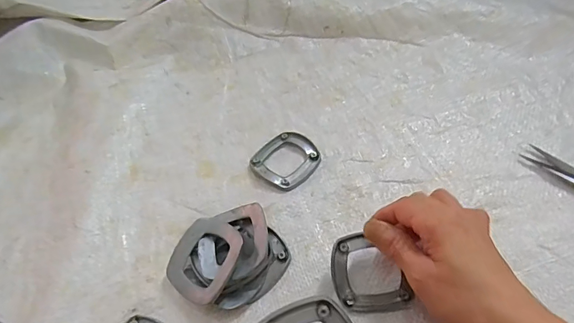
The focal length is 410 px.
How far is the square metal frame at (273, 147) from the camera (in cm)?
39.3
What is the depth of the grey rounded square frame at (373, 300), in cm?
30.5
